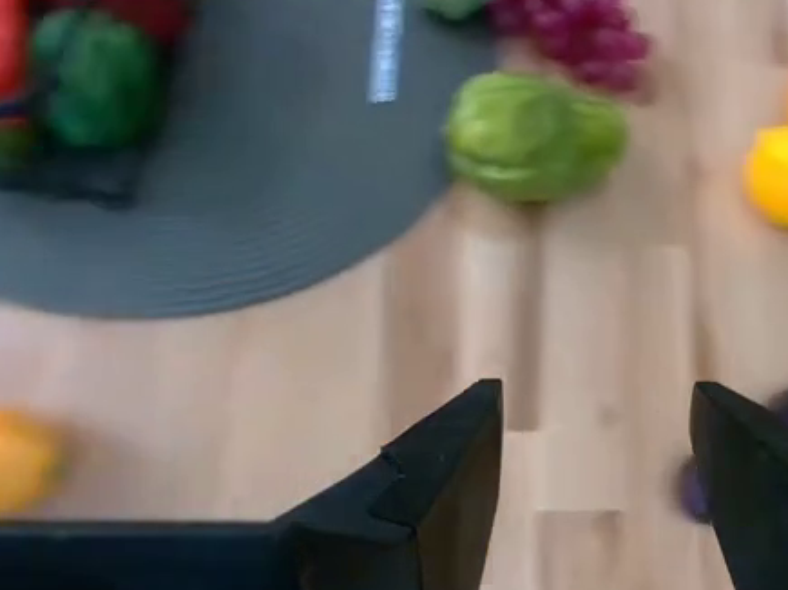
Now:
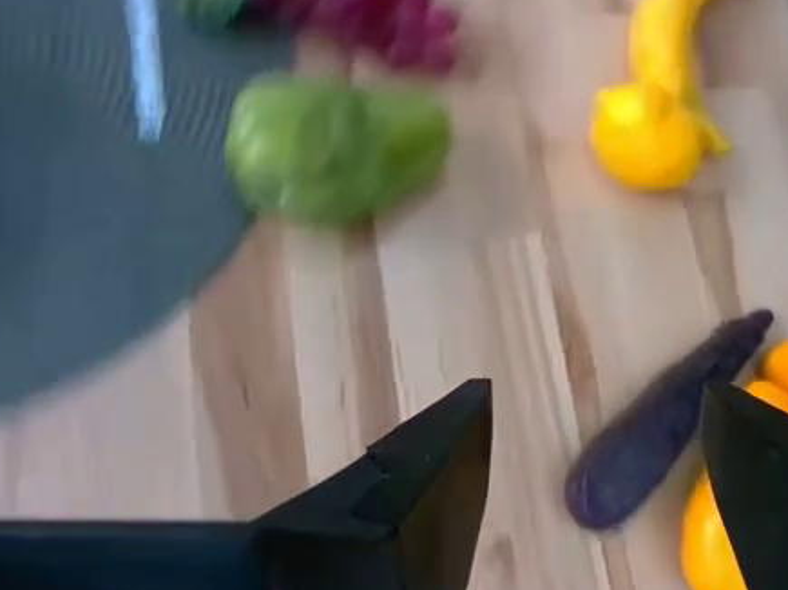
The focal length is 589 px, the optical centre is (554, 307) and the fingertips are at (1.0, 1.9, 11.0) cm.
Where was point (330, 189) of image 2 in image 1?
[527, 173]
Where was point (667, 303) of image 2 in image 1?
out of view
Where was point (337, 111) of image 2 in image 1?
[549, 108]
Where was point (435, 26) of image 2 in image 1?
[633, 48]
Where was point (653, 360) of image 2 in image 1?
[773, 381]
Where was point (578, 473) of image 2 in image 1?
[691, 467]
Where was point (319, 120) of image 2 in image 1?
[534, 113]
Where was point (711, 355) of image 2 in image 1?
out of view
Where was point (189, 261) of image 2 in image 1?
[393, 213]
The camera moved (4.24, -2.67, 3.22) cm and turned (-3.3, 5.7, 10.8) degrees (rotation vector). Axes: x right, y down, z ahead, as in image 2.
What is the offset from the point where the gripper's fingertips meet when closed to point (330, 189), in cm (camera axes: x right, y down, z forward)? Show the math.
Match in image 1: (527, 173)
Lens distortion: small
With the camera's turn undone = (527, 173) rotated by (3.3, -5.7, -10.8) degrees = (439, 148)
Disparity in x = 439 - 330 = 109 px
Pixels from centre = 439 - 554 = -115 px
Depth = (focal length · move right - pixels from centre · move ahead) / disparity = (589 · 4.24 - (-115) · 3.22) / 109 = (2497.36 - (-370.3)) / 109 = 2867.66 / 109 = 26.3 cm
Right of the camera = (x - centre x) · depth / focal length = (330 - 554) · 26.3 / 589 = -10.0 cm
Down from the camera = (y - centre y) · depth / focal length = (189 - 307) · 26.3 / 589 = -5.3 cm
From the fingertips = (right, down, depth) - fingertips = (-10.0, -5.3, 26.3) - (1.0, 1.9, 11.0) = (-11.0, -7.2, 15.3) cm
Between the fingers? no
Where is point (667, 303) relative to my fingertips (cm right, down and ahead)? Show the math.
Match in image 1: out of view, so can't triangulate
Depth by eye ≈ 33.9 cm
Right of the camera = (x - centre x) · depth / focal length = (667 - 554) · 33.9 / 589 = 6.5 cm
Down from the camera = (y - centre y) · depth / focal length = (303 - 307) · 33.9 / 589 = -0.2 cm
From the fingertips = (right, down, depth) - fingertips = (6.5, -0.2, 33.9) - (1.0, 1.9, 11.0) = (5.5, -2.1, 22.9) cm
Between the fingers? no
